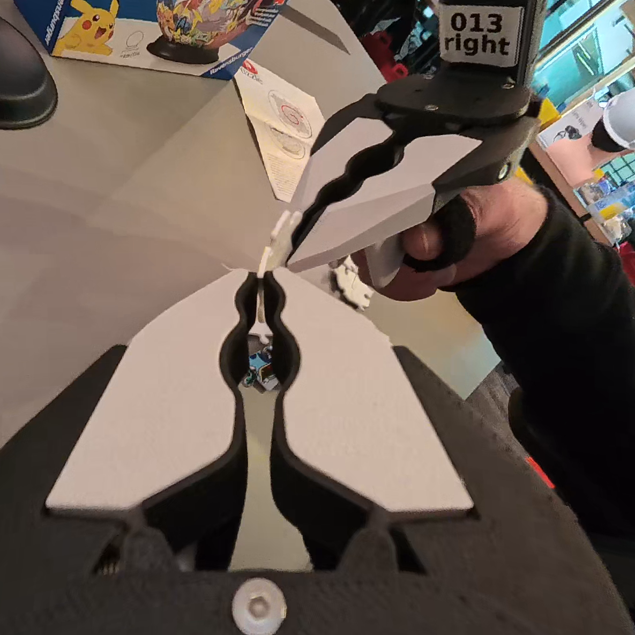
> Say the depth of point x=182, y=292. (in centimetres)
approx. 24.3 centimetres
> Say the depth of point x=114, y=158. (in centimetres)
approx. 25.2 centimetres
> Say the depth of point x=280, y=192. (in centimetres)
approx. 37.7 centimetres
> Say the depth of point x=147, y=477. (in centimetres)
approx. 6.4 centimetres
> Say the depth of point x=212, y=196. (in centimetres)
approx. 30.5 centimetres
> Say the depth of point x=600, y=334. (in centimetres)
approx. 31.1 centimetres
